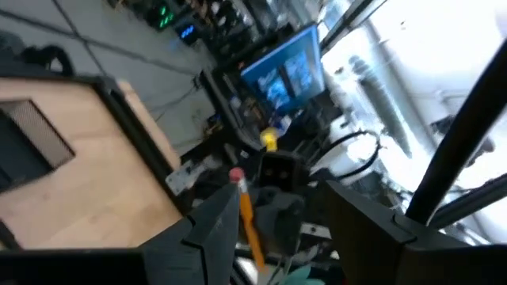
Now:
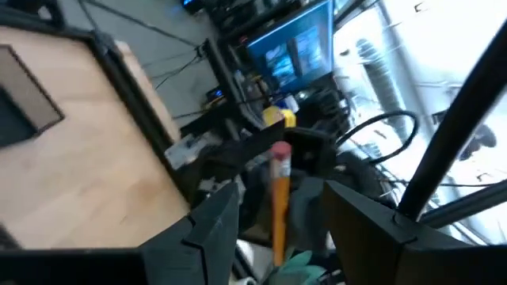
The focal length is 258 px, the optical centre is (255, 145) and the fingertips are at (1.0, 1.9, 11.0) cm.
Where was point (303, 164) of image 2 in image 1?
[278, 182]
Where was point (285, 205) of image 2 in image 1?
[252, 217]
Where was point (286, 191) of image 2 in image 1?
[249, 206]
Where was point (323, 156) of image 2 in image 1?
[295, 174]
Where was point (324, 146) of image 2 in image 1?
[296, 166]
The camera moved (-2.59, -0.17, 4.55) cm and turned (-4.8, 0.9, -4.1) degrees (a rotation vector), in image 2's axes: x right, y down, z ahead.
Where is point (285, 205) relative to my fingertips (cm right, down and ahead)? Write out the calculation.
In image 1: (252, 217)
Lens distortion: small
With the camera's turn undone = (252, 217) rotated by (4.8, -0.9, 4.1) degrees = (244, 194)
Parallax in x = 244 − 285 = -41 px
Pixels from centre = 244 − 255 = -11 px
Depth = (focal length × move right − pixels from centre × move ahead) ÷ parallax = (258 × (-2.59) − (-11) × 4.55) ÷ (-41) = (-668.22 − (-50.05)) ÷ (-41) = -618.17 ÷ (-41) = 15.1 cm
Right of the camera = (x − centre x) × depth ÷ focal length = (285 − 255) × 15.1 ÷ 258 = 1.8 cm
Down from the camera = (y − centre y) × depth ÷ focal length = (205 − 145) × 15.1 ÷ 258 = 3.5 cm
Offset = (right, down, depth) − fingertips = (1.8, 3.5, 15.1) − (1.0, 1.9, 11.0) = (0.8, 1.6, 4.1) cm
Would closing now pinch that exact spot? no
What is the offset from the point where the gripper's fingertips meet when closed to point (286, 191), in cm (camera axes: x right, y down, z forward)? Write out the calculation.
In image 1: (249, 206)
Lens distortion: small
With the camera's turn undone = (249, 206) rotated by (4.8, -0.9, 4.1) degrees = (242, 183)
Parallax in x = 242 − 286 = -44 px
Pixels from centre = 242 − 255 = -13 px
Depth = (focal length × move right − pixels from centre × move ahead) ÷ parallax = (258 × (-2.59) − (-13) × 4.55) ÷ (-44) = (-668.22 − (-59.15)) ÷ (-44) = -609.07 ÷ (-44) = 13.8 cm
Right of the camera = (x − centre x) × depth ÷ focal length = (286 − 255) × 13.8 ÷ 258 = 1.7 cm
Down from the camera = (y − centre y) × depth ÷ focal length = (191 − 145) × 13.8 ÷ 258 = 2.5 cm
Offset = (right, down, depth) − fingertips = (1.7, 2.5, 13.8) − (1.0, 1.9, 11.0) = (0.7, 0.6, 2.8) cm
Would closing now pinch that exact spot? no
